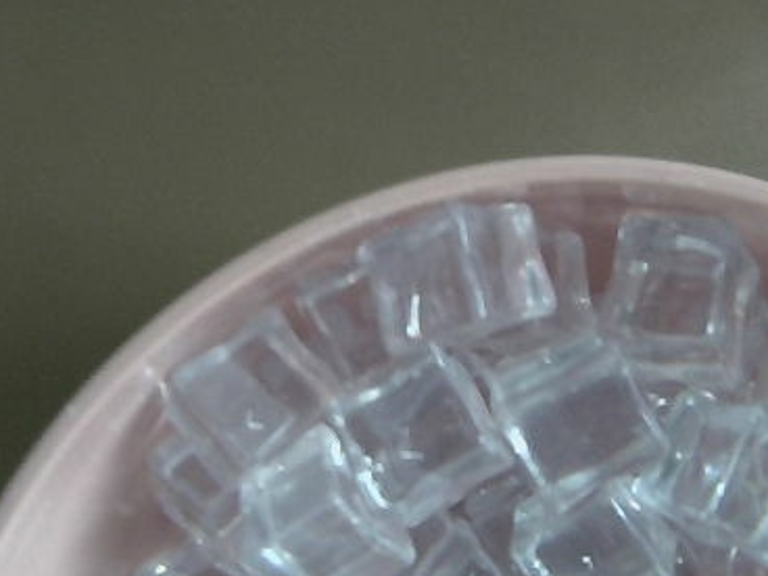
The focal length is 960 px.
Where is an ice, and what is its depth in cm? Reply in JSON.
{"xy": [422, 435], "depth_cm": 18.0}
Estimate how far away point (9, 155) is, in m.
0.23
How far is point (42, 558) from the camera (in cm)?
16.9
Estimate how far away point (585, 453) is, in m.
0.18
